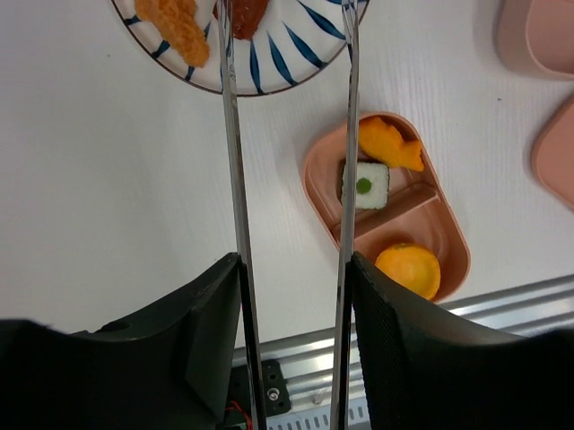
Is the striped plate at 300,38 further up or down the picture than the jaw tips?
Up.
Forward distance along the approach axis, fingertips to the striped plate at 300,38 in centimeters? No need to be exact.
About 21 cm.
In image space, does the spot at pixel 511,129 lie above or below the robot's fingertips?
Above.
